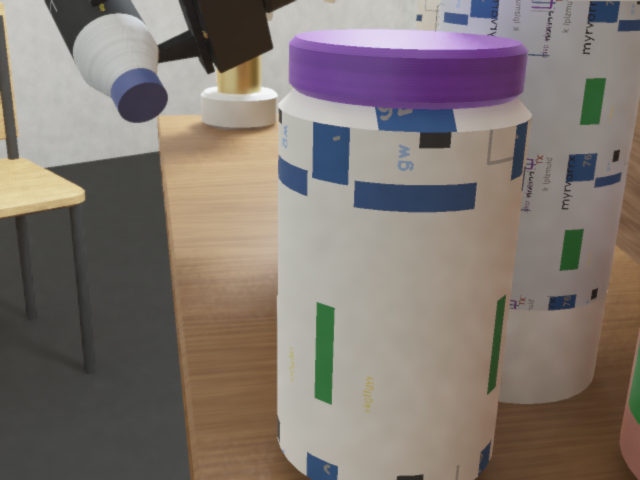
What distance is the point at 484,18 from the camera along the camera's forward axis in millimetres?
257

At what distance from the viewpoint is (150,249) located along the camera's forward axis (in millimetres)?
2665

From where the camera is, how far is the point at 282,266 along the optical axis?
231mm

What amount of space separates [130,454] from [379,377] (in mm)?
1447

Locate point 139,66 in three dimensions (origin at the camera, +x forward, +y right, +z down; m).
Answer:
(0.435, -0.104, -0.100)

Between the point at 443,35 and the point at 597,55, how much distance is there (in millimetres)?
57

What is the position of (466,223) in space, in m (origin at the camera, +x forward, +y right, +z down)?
(0.203, 0.039, -0.004)

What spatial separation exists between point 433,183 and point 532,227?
0.088m

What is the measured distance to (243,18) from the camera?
0.481 metres

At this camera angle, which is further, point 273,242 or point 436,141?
point 273,242

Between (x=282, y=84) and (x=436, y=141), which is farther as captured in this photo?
(x=282, y=84)

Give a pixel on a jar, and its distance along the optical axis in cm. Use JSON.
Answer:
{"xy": [396, 249], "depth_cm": 20.2}

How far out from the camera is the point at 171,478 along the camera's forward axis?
4.845 ft

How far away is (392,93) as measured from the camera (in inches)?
7.55

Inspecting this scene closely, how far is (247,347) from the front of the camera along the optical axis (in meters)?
0.333

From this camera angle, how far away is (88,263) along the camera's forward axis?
252.8 centimetres

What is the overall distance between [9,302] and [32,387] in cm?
52.7

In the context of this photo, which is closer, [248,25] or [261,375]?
[261,375]
